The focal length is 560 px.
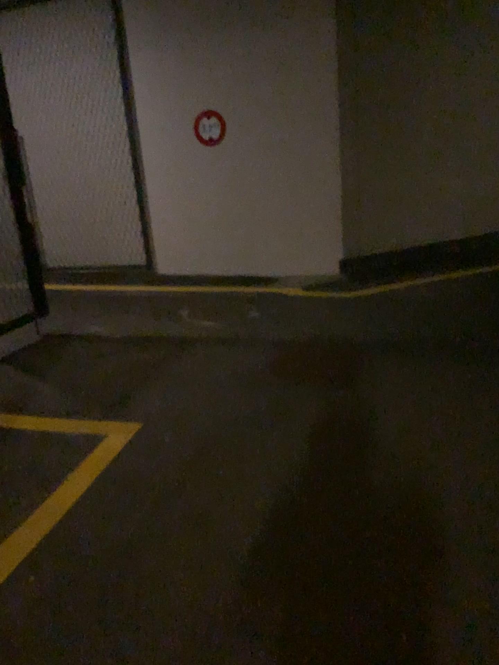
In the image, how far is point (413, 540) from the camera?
2193 millimetres

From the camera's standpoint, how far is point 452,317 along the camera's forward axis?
193 inches

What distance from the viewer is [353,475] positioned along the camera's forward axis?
2.66m

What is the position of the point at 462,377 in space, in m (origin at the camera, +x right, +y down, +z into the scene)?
(1.40, 0.34, 3.66)

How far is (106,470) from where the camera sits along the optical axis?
2.86 metres

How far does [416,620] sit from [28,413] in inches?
104

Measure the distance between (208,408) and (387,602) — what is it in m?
1.79

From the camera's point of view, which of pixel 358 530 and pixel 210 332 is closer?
pixel 358 530

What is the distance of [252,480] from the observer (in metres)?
2.67

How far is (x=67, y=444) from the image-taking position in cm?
315

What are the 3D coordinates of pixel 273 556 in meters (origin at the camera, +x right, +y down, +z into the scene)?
(0.09, 0.89, 2.16)

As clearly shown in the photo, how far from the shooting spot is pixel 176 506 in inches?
99.2

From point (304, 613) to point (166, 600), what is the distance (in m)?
0.49

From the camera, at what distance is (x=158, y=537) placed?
2318mm

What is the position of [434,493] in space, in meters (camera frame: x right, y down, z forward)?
(0.82, 0.74, 2.47)

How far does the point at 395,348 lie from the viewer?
429 centimetres

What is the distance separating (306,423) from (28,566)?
1.60 m

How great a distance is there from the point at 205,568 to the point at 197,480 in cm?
62

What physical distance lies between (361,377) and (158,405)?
137cm

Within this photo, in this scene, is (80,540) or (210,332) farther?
(210,332)
